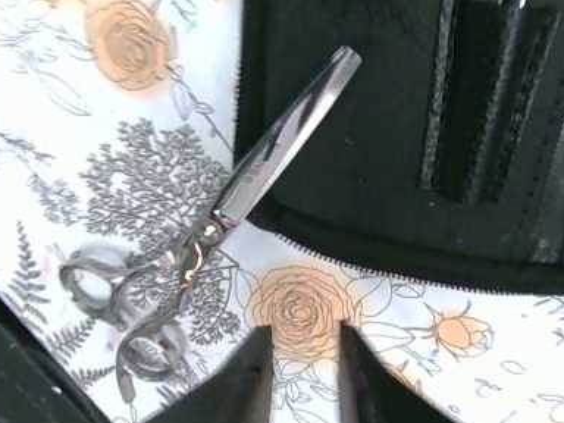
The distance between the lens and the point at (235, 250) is 0.203 meters.
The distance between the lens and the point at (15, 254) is 0.229 meters.
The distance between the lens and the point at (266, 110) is 0.173 meters.
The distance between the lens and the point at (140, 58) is 0.189 meters.
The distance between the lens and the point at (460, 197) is 0.166 meters.
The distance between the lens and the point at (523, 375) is 0.191 meters.
